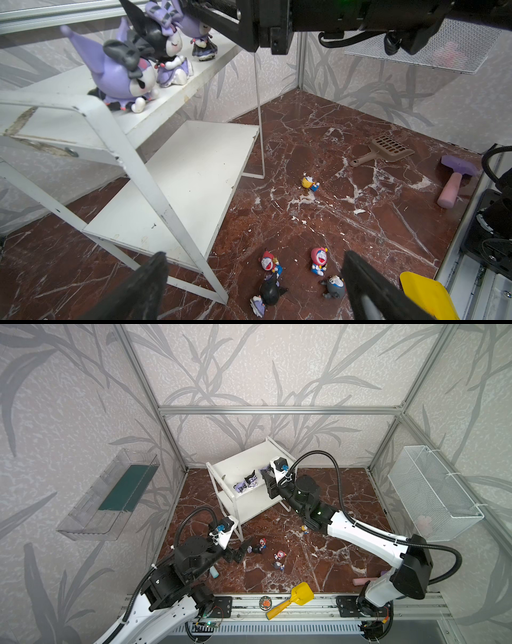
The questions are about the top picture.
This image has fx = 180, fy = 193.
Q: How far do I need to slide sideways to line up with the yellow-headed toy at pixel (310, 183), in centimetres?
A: right by 14.8 centimetres
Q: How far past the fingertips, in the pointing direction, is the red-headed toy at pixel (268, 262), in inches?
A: around 6.3 inches
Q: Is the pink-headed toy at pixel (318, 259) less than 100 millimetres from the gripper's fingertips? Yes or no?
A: no
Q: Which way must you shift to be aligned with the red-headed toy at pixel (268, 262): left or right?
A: right
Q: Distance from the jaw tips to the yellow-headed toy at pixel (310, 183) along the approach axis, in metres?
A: around 0.327 metres
